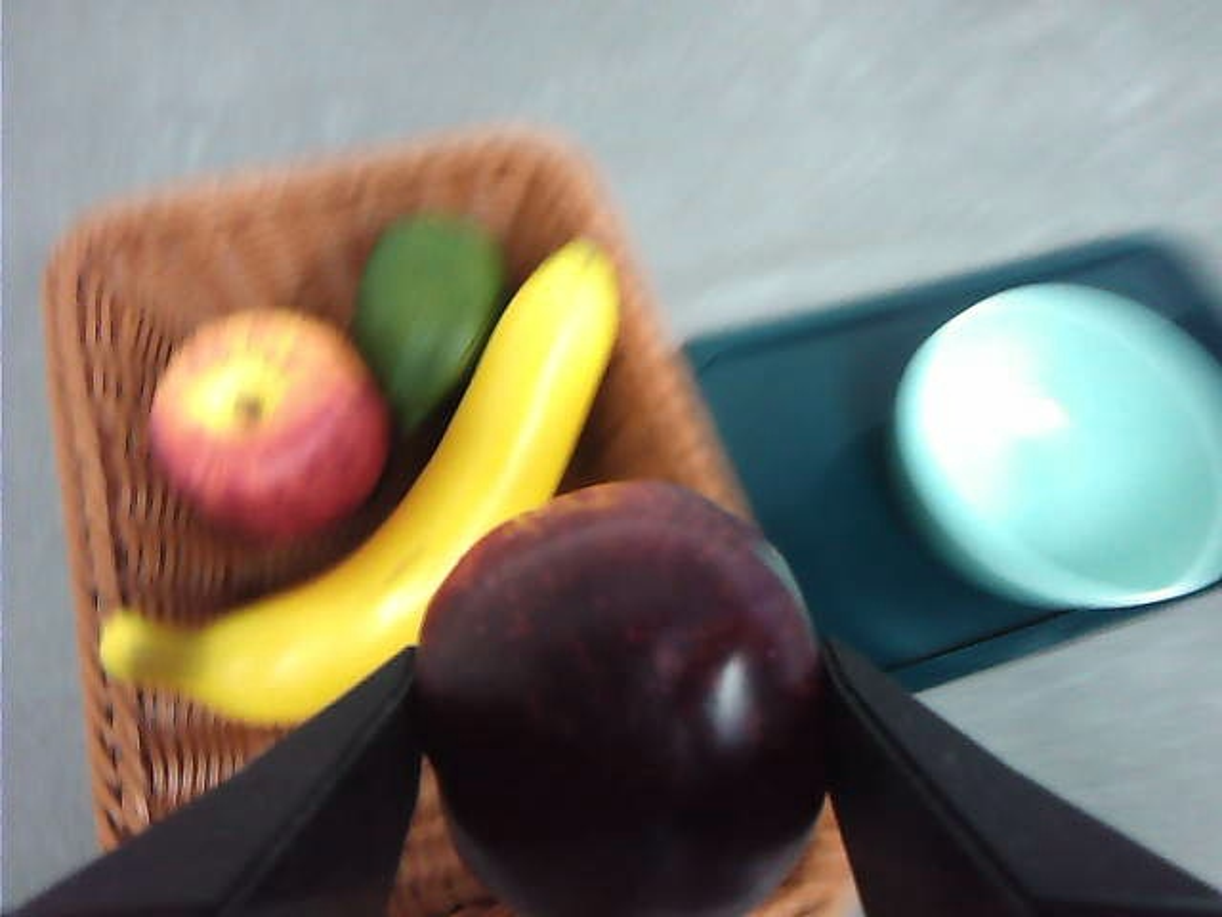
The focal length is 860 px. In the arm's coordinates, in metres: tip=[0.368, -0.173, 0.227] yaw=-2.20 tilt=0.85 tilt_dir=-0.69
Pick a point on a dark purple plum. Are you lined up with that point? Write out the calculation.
Dark purple plum: pixel (621, 698)
Where the gripper would land if lowered vertically: (632, 668)
Error right in the picture: about -0.004 m
Error up in the picture: about -0.010 m
Picture right, in the arm's axes = (cos(yaw), sin(yaw)) = (cos(-2.20), sin(-2.20)) = (-0.589, -0.808)
Picture up, in the arm's axes = (-sin(yaw), cos(yaw)) = (0.808, -0.589)
Move = error right * picture right + error up * picture up = -0.004 * (-0.589, -0.808) + (-0.010) * (0.808, -0.589) = (-0.006, 0.009) m
New position = tip + move = (0.368, -0.173) + (-0.006, 0.009) = (0.362, -0.164) m
Distance to move = sqrt((-0.006)^2 + 0.009^2) = 0.011 m
Lined up (within 0.02 m)? 0.011 < 0.02, so yes
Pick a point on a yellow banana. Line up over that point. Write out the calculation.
Yellow banana: pixel (411, 537)
Where the gripper would land if lowered vertically: (632, 668)
Error right in the picture: about -0.060 m
Error up in the picture: about 0.077 m
Picture right, in the arm's axes = (cos(yaw), sin(yaw)) = (cos(-2.20), sin(-2.20)) = (-0.589, -0.808)
Picture up, in the arm's axes = (-sin(yaw), cos(yaw)) = (0.808, -0.589)
Move = error right * picture right + error up * picture up = -0.060 * (-0.589, -0.808) + 0.077 * (0.808, -0.589) = (0.098, 0.003) m
New position = tip + move = (0.368, -0.173) + (0.098, 0.003) = (0.466, -0.170) m
Distance to move = sqrt(0.098^2 + 0.003^2) = 0.098 m
Already lined up (within 0.02 m)? 0.098 >= 0.02, so no
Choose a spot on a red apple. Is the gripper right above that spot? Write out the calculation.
Red apple: pixel (270, 423)
Where the gripper would land if lowered vertically: (632, 668)
Error right in the picture: about -0.102 m
Error up in the picture: about 0.103 m
Picture right, in the arm's axes = (cos(yaw), sin(yaw)) = (cos(-2.20), sin(-2.20)) = (-0.589, -0.808)
Picture up, in the arm's axes = (-sin(yaw), cos(yaw)) = (0.808, -0.589)
Move = error right * picture right + error up * picture up = -0.102 * (-0.589, -0.808) + 0.103 * (0.808, -0.589) = (0.143, 0.022) m
New position = tip + move = (0.368, -0.173) + (0.143, 0.022) = (0.511, -0.151) m
Distance to move = sqrt(0.143^2 + 0.022^2) = 0.145 m
Lined up (within 0.02 m)? 0.145 >= 0.02, so no
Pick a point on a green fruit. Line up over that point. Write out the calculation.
Green fruit: pixel (430, 308)
Where the gripper would land if lowered vertically: (632, 668)
Error right in the picture: about -0.060 m
Error up in the picture: about 0.153 m
Picture right, in the arm's axes = (cos(yaw), sin(yaw)) = (cos(-2.20), sin(-2.20)) = (-0.589, -0.808)
Picture up, in the arm's axes = (-sin(yaw), cos(yaw)) = (0.808, -0.589)
Move = error right * picture right + error up * picture up = -0.060 * (-0.589, -0.808) + 0.153 * (0.808, -0.589) = (0.159, -0.042) m
New position = tip + move = (0.368, -0.173) + (0.159, -0.042) = (0.527, -0.215) m
Distance to move = sqrt(0.159^2 + (-0.042)^2) = 0.164 m
Already lined up (within 0.02 m)? 0.164 >= 0.02, so no
